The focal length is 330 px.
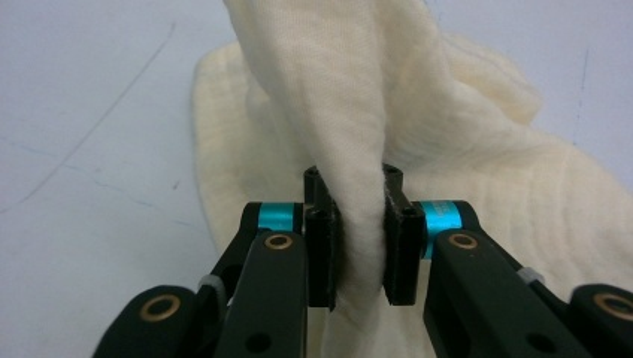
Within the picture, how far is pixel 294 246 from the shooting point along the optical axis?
6.8 centimetres

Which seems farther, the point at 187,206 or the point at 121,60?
the point at 121,60

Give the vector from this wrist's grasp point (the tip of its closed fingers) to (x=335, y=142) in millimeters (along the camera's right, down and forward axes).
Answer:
(-4, -16, -30)

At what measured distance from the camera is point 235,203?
0.430ft

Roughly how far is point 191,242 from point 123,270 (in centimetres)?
2.7

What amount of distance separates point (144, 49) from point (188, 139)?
6.7cm

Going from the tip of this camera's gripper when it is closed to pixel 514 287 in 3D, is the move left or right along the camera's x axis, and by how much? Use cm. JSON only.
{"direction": "right", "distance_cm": 2.6}

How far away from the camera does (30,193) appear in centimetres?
13.9

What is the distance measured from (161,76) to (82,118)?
4.2cm

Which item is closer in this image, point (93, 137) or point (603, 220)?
point (603, 220)

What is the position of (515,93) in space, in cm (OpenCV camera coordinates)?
(8.1, -3.4, 13.0)

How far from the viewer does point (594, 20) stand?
163 mm

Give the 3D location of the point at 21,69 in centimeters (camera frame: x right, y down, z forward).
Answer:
(-15.6, -5.8, 17.1)

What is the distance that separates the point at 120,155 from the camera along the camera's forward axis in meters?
0.145

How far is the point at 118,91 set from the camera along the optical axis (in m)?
0.161

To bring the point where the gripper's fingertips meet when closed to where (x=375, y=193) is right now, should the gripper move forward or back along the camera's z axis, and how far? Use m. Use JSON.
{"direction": "back", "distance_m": 0.028}

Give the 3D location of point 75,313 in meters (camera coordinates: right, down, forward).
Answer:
(-0.087, 0.049, 0.116)

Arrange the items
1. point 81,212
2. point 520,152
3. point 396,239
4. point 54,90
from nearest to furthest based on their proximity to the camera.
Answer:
1. point 396,239
2. point 520,152
3. point 81,212
4. point 54,90

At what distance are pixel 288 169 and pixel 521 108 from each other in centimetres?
9.8

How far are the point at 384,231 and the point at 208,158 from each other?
8.9 cm

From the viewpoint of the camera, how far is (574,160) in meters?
0.130

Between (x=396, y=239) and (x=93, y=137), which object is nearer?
(x=396, y=239)

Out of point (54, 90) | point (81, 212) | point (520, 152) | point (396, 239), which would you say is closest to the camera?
point (396, 239)

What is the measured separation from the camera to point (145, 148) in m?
0.145

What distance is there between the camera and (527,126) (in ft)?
0.420

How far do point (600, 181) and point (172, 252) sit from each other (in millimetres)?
169

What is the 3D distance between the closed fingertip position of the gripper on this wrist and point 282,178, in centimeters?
2.4
